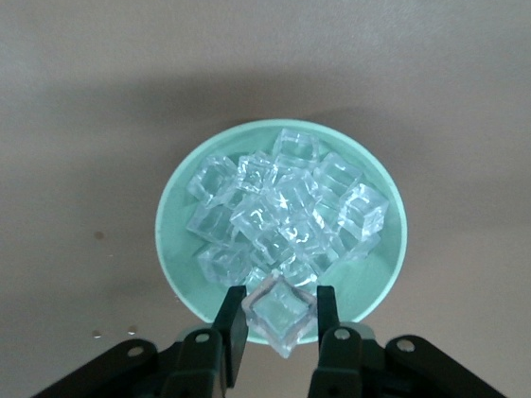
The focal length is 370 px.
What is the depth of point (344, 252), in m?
0.213
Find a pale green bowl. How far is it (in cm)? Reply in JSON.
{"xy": [362, 284], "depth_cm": 21.1}
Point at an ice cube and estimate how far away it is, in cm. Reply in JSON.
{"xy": [215, 173], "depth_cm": 20.1}
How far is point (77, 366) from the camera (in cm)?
28.2
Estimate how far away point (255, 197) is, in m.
0.209
